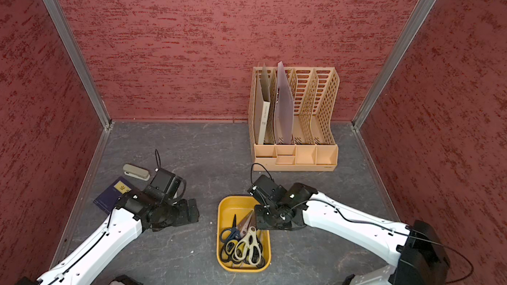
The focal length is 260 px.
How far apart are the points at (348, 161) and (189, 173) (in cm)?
66.4
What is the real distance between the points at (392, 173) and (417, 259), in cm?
72.2
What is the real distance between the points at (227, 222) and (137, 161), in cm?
45.4
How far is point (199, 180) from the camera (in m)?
1.034
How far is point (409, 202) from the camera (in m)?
0.934
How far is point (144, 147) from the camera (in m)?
1.138
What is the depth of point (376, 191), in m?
1.017
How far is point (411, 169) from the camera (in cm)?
93.0
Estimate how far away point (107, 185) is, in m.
1.010
